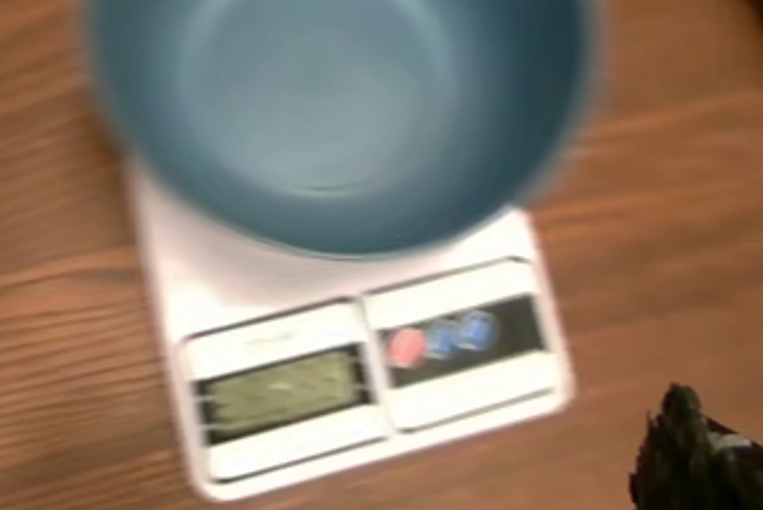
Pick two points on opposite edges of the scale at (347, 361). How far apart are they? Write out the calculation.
Actual span: about 15.6 cm
Edge pixels: (159, 338), (536, 243)
Span in pixels = sqrt((536 - 159)^2 + (338 - 243)^2) = 389 px
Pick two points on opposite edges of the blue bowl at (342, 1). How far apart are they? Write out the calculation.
Actual span: about 16.7 cm
Edge pixels: (86, 21), (595, 21)
Span in pixels = 595 - 86 = 509 px
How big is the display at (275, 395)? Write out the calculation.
Actual span: about 6.1 cm
Edge pixels: (204, 414), (360, 373)
Span in pixels = sqrt((360 - 204)^2 + (414 - 373)^2) = 161 px
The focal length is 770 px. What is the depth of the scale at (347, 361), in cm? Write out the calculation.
Distance from the camera = focal length * actual span / span in pixels = 770 * 15.6 / 389 = 30.9 cm
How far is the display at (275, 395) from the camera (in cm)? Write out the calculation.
Distance from the camera = focal length * actual span / span in pixels = 770 * 6.1 / 161 = 29.2 cm
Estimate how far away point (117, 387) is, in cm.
30.4
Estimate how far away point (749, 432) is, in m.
0.32
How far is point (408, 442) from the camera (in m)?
0.30
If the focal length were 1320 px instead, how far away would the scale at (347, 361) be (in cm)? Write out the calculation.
Distance from the camera = focal length * actual span / span in pixels = 1320 * 15.6 / 389 = 52.9 cm
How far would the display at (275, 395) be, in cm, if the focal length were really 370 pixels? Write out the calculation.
Distance from the camera = focal length * actual span / span in pixels = 370 * 6.1 / 161 = 14.0 cm
